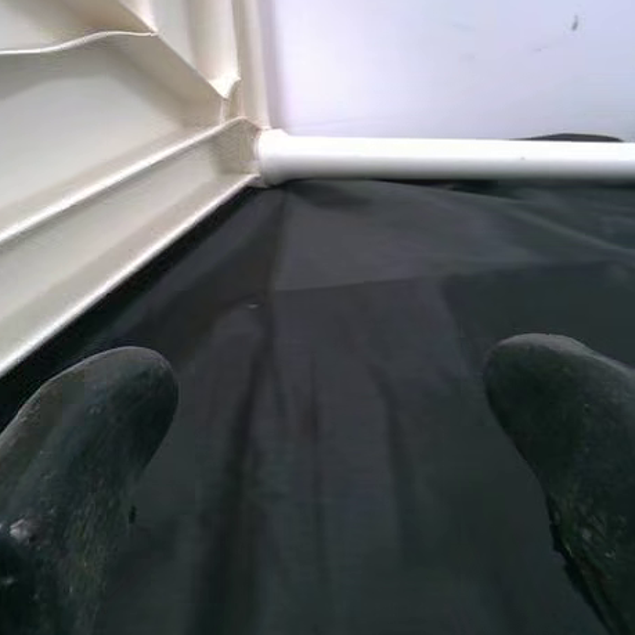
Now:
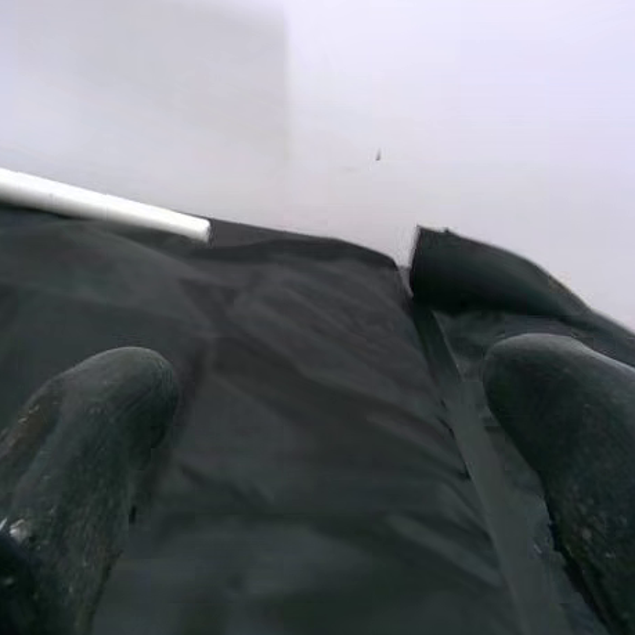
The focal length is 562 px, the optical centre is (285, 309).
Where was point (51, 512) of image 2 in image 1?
on the gripper
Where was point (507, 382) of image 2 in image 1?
on the gripper
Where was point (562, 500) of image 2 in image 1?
on the gripper
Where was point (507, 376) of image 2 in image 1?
on the gripper
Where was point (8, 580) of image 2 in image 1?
on the gripper
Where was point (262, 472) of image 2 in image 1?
out of view
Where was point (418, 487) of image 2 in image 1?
out of view
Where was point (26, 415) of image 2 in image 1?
on the gripper
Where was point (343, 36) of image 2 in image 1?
out of view
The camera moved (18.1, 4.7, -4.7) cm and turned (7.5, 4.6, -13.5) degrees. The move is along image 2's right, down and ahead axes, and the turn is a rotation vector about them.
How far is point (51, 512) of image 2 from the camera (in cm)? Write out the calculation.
Same point in image 1: it moves with the camera, so can't triangulate
Depth ≈ 6.1 cm
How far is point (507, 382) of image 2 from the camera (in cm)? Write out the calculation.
Same point in image 1: it moves with the camera, so can't triangulate
Depth ≈ 9.3 cm
